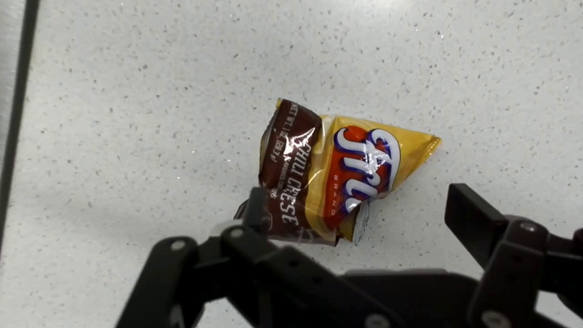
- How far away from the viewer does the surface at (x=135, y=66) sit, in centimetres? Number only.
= 24.2
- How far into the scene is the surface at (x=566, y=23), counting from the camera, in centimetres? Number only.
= 25.1
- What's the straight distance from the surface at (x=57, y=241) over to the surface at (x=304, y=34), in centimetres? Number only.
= 25.7
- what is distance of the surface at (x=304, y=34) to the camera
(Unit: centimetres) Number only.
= 24.4
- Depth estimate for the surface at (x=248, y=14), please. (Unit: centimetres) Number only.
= 23.8
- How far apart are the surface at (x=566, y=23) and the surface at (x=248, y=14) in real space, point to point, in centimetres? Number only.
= 23.7
